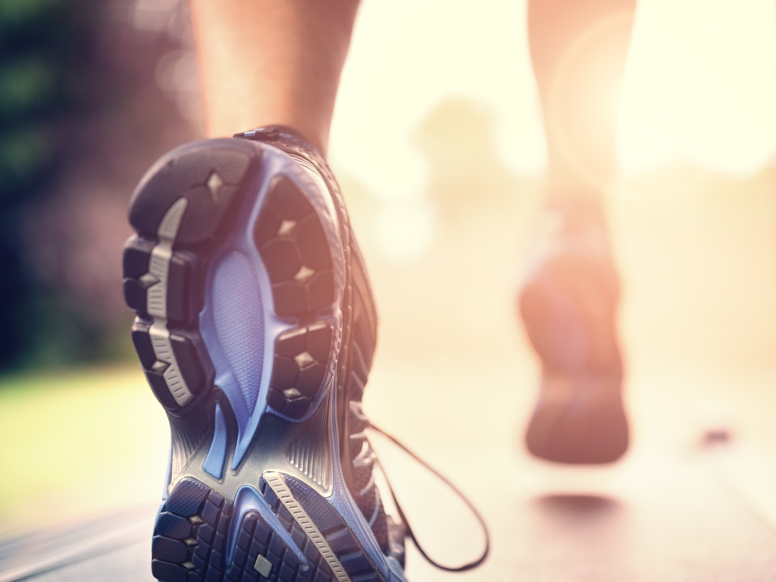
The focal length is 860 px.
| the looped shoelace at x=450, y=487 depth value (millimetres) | 453 |
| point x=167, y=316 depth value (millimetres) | 339 |
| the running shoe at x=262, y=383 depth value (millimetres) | 347 |
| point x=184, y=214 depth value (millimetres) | 329 |
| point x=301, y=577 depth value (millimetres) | 350 |
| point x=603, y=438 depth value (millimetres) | 586 |
